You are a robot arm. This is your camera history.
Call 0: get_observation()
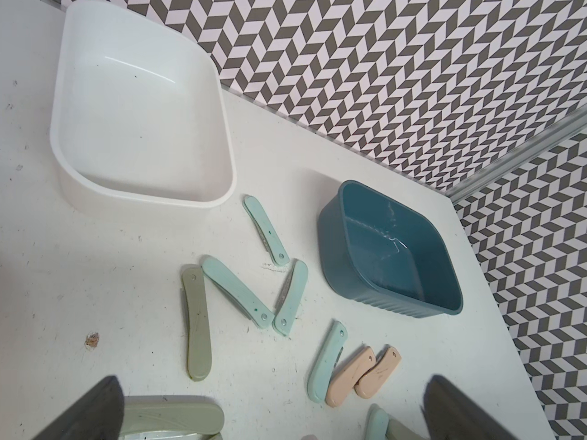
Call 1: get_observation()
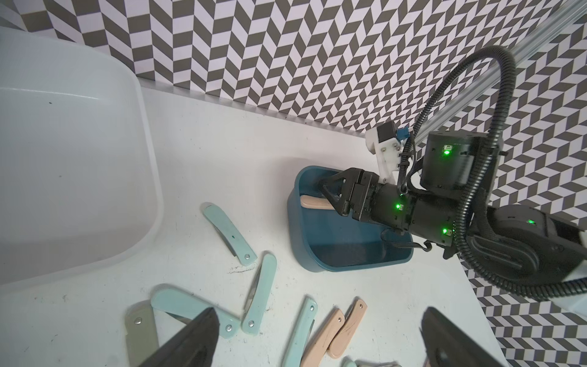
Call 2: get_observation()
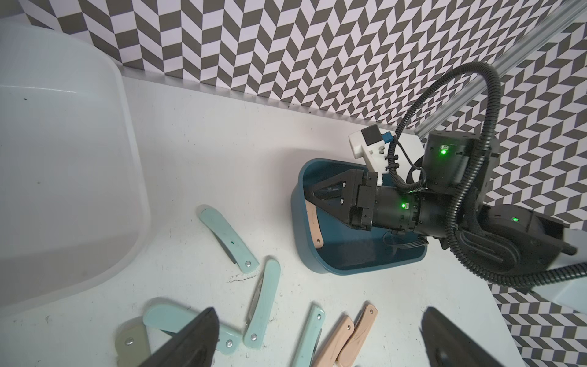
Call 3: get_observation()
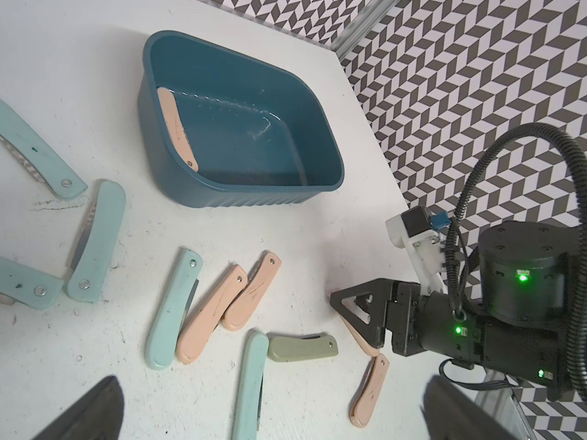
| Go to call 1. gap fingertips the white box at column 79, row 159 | 12.6 in. |
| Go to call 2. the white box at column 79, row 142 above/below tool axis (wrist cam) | 1.4 in up. |
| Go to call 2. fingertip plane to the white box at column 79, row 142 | 6.6 in. |
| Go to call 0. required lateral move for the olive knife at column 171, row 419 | Left. |
